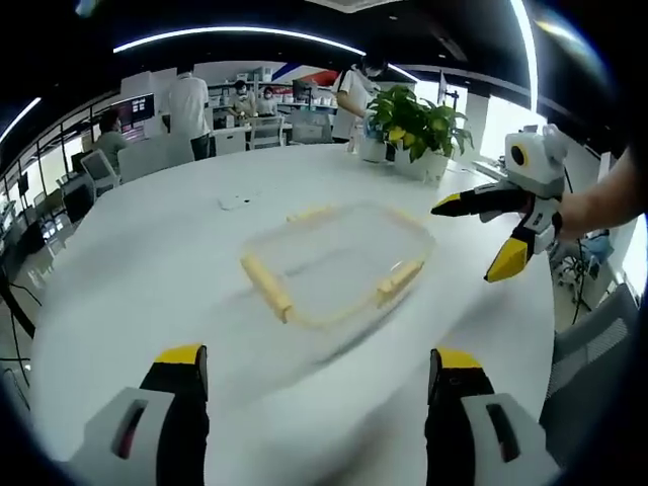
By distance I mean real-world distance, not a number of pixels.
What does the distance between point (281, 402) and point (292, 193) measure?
0.41 meters

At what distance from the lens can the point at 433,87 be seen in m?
3.48

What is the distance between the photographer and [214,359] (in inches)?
6.03

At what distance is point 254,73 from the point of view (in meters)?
3.57

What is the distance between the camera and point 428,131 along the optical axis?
53.3 centimetres

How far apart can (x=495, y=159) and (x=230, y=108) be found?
19.821ft

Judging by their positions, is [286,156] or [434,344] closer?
[434,344]

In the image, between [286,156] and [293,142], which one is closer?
[286,156]

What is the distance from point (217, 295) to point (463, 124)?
592.2 cm

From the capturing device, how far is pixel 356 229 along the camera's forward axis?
351 millimetres

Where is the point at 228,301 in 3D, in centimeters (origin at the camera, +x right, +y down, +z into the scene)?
(-9.9, 5.4, 21.0)

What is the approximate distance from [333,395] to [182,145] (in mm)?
2683

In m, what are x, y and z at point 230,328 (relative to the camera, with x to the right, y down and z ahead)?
(-0.087, 0.075, 0.183)

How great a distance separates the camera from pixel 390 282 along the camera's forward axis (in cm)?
14.7

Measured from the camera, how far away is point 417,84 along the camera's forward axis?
149.26 inches

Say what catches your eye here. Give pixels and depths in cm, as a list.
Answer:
- white desk (153, 263): 24.0 cm

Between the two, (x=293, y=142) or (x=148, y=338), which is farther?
(x=293, y=142)

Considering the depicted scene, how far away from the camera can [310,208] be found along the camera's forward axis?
40.2 centimetres
